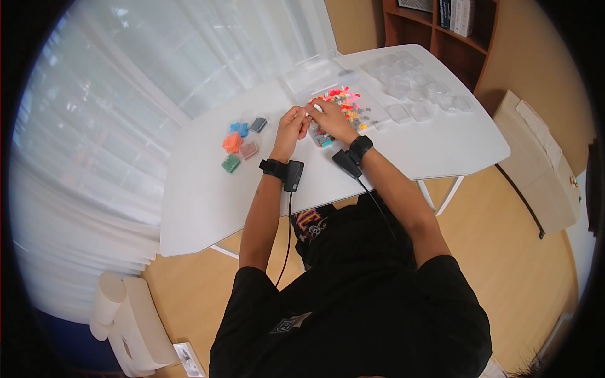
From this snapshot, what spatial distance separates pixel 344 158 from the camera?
0.401 meters

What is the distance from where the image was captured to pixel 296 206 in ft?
1.448

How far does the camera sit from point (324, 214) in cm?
60.3

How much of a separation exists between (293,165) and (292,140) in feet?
0.196

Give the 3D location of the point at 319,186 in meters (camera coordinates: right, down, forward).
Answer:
(0.031, -0.001, 0.441)

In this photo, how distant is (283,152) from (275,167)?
39 millimetres

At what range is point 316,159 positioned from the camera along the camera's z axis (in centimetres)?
47.2

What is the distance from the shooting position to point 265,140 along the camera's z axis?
1.775 feet

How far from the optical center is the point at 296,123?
0.422 metres

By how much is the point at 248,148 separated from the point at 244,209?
175mm

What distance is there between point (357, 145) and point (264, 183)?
0.212 meters

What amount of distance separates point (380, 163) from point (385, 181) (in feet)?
0.127

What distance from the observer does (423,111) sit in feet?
1.409

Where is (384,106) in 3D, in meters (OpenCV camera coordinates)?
(0.215, -0.221, 0.464)

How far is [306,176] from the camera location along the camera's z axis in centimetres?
46.3

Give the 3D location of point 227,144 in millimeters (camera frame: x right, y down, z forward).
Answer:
(-234, -128, 537)

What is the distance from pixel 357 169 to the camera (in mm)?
397

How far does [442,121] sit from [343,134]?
303 millimetres
